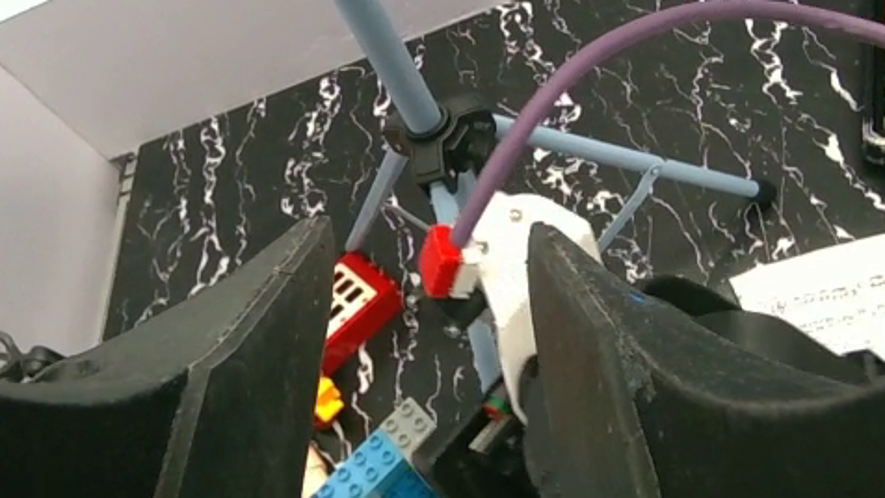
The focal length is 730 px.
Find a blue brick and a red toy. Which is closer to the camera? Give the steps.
Blue brick: pixel (359, 484), depth ≈ 51.7 cm
Red toy: pixel (367, 298), depth ≈ 62.2 cm
Compare the depths: 51.7 < 62.2
Closer to the camera: blue brick
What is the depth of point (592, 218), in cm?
63.7
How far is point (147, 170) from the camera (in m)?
0.911
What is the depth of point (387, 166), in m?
0.463
